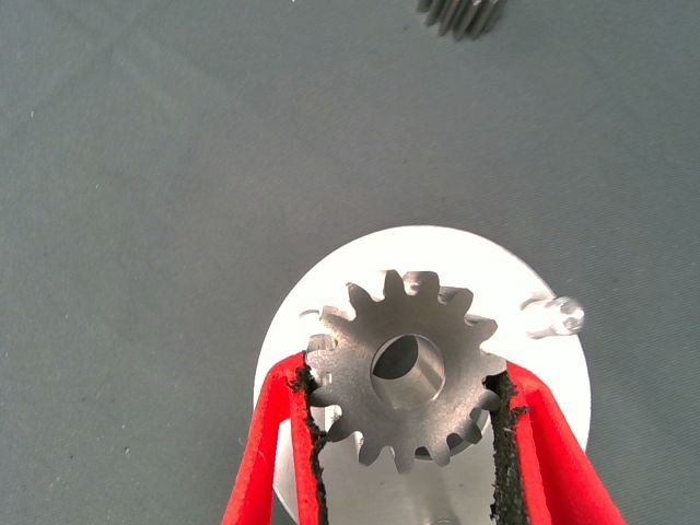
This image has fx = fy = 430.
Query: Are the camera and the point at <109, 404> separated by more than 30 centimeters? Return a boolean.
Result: False
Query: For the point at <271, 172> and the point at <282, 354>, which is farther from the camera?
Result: That's the point at <271, 172>.
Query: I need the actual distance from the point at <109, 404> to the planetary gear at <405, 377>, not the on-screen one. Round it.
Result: Around 12 centimeters.
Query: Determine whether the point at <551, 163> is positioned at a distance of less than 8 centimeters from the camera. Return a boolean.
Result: False
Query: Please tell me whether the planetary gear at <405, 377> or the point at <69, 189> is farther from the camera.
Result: The point at <69, 189>, it's more distant.
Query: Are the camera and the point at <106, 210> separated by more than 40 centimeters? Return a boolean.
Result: False
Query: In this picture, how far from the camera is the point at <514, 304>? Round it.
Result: Estimated at 17 centimeters.
